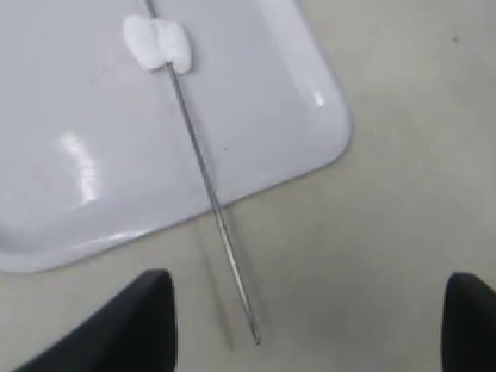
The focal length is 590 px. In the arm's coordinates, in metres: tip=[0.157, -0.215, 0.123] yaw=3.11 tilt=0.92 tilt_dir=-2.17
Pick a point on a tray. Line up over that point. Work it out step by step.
Tray: at (60, 155)
Going straight down, the gripper lands at: (112, 347)
Offset right in the image ≈ -0.027 m
Offset up in the image ≈ 0.068 m
Image right, in the arm's axes = (cos(yaw), sin(yaw)) = (cos(3.11), sin(3.11)) = (-1.000, 0.032)
Image up, in the arm's axes = (-sin(yaw), cos(yaw)) = (-0.032, -1.000)
Move = offset right * image right + offset up * image up = -0.027 * (-1.000, 0.032) + 0.068 * (-0.032, -1.000) = (0.025, -0.069) m
Goal = tip + move = (0.157, -0.215) + (0.025, -0.069) = (0.182, -0.284) m
Distance to move = sqrt(0.025^2 + (-0.069)^2) = 0.073 m
Lined up to begin with (within 0.02 m)? 0.073 >= 0.02, so no
